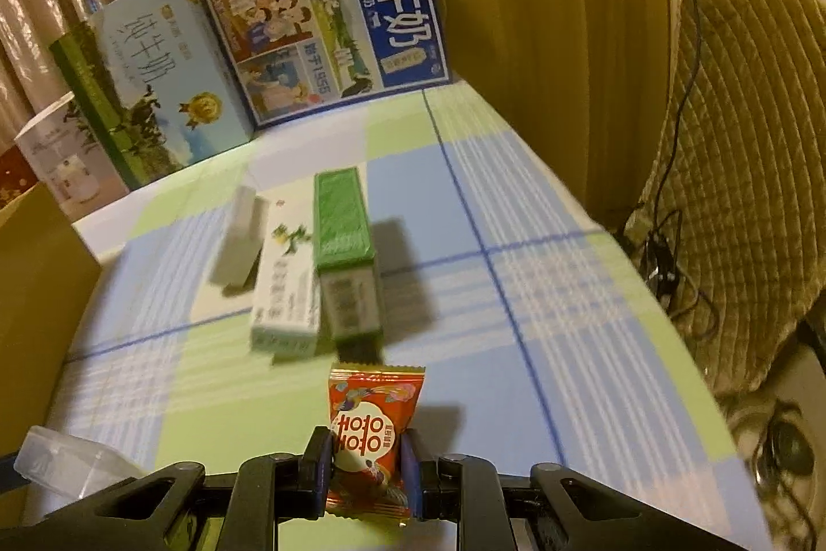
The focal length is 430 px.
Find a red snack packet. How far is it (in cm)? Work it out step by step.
Position in the image: (371, 400)
Opposite edges: (369, 512), (377, 366)
Apparent size = √((377 − 369)² + (512 − 366)²) = 146 px
Physical size ≈ 5.0 cm
Distance from the camera = focal length × physical size ÷ apparent size = 430 × 5.0 ÷ 146 = 14.7 cm
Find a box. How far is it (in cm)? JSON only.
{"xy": [20, 302], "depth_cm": 27.8}
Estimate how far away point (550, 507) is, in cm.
7.2
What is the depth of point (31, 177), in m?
0.491
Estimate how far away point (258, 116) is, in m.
0.529
